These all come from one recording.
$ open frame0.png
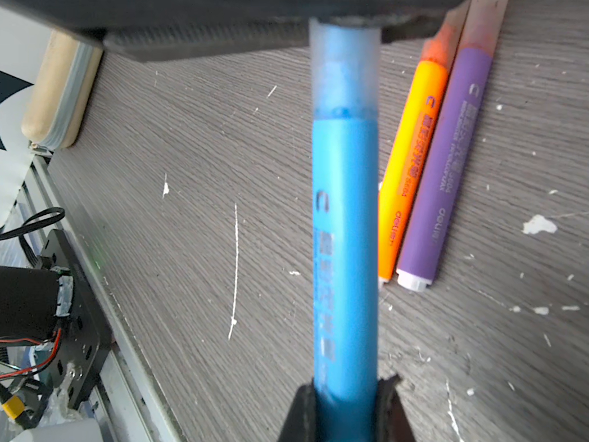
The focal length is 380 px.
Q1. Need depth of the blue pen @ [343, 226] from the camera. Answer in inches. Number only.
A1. 3.1

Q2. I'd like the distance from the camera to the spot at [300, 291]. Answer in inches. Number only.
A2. 8.1

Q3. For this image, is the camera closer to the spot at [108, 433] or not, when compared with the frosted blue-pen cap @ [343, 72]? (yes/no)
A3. no

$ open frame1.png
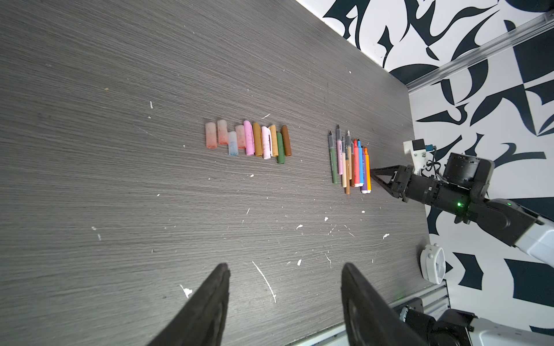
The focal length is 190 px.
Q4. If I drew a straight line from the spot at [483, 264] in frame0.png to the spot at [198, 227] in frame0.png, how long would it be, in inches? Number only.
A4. 7.9

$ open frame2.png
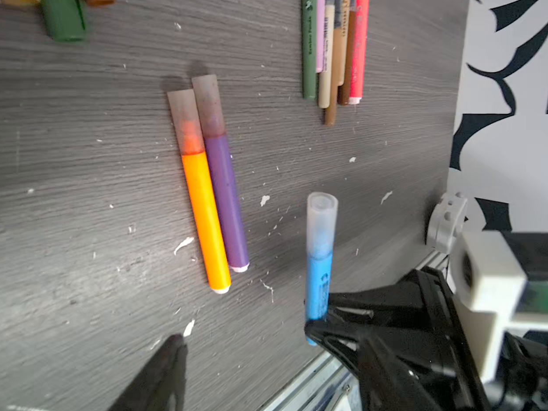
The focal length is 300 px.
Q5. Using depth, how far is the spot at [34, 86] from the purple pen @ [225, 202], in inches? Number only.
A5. 4.6

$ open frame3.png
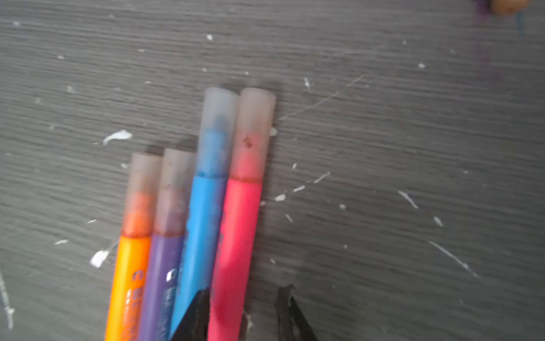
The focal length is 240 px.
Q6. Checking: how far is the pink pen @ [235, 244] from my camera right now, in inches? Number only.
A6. 4.0

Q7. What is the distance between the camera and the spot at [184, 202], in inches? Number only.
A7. 4.1

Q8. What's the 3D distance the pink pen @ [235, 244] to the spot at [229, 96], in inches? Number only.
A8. 2.3

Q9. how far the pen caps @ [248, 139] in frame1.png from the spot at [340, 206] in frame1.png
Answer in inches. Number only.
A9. 10.5

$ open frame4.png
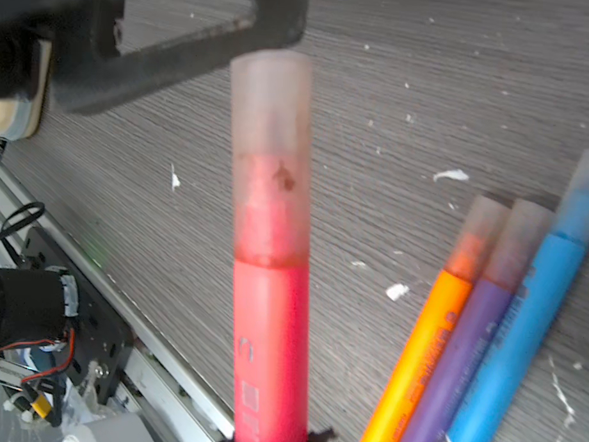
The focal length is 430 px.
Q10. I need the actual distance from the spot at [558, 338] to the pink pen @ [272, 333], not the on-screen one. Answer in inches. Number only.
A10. 6.2

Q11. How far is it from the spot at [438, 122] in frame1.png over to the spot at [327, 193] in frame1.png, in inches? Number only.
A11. 25.7

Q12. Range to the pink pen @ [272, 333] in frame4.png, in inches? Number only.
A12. 3.1

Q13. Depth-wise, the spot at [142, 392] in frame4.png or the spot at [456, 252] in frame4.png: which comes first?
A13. spot at [456, 252] in frame4.png

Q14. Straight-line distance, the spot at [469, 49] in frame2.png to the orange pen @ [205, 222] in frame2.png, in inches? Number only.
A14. 26.6

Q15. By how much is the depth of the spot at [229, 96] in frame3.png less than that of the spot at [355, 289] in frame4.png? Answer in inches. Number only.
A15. 5.4

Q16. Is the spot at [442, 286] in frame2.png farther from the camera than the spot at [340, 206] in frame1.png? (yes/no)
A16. no

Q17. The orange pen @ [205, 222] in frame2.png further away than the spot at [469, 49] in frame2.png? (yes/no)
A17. no

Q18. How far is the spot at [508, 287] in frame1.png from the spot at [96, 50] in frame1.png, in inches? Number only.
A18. 42.5

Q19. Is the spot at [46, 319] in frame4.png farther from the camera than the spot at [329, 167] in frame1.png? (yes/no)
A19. no

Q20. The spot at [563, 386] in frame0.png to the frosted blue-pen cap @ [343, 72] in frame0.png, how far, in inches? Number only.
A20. 4.7

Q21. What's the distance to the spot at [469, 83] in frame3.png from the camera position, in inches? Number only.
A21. 4.1

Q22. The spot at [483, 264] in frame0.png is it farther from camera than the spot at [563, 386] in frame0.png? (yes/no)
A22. yes

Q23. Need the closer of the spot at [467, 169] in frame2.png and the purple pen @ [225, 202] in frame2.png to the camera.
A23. purple pen @ [225, 202] in frame2.png

